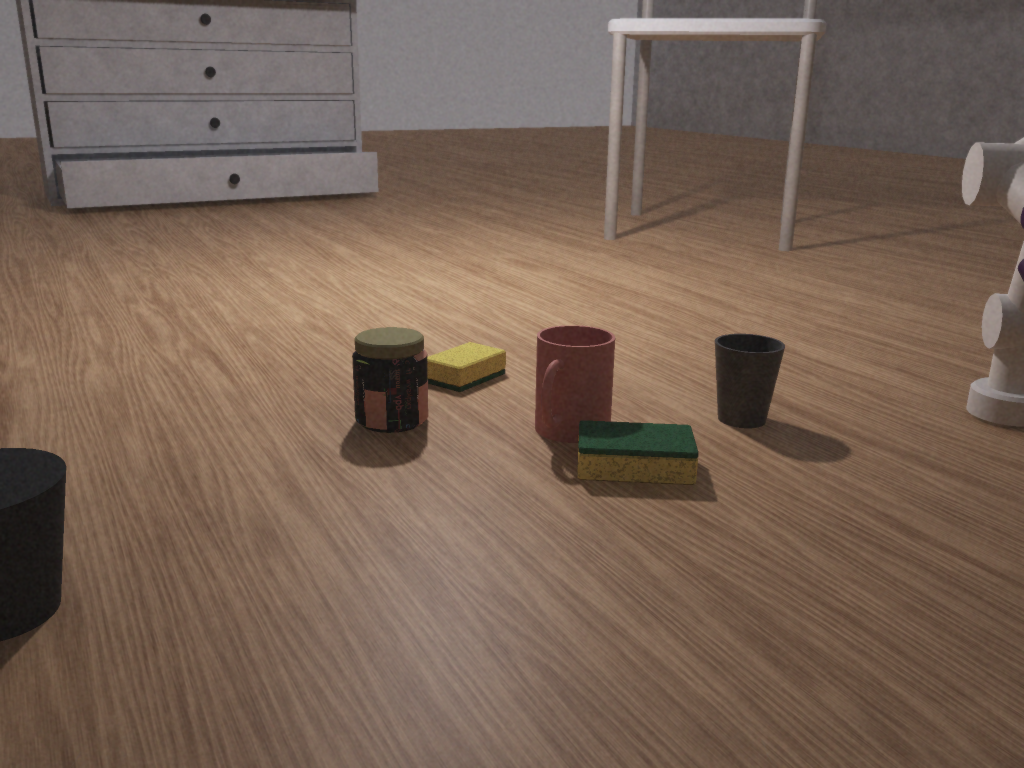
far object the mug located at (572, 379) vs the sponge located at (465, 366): the sponge
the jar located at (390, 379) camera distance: 923 mm
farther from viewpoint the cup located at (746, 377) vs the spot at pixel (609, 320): the spot at pixel (609, 320)
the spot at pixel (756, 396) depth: 957 mm
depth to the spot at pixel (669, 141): 4884 mm
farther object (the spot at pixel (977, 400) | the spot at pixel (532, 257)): the spot at pixel (532, 257)
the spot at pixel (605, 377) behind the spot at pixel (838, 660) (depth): 328 mm
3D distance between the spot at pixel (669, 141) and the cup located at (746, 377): 4187 mm
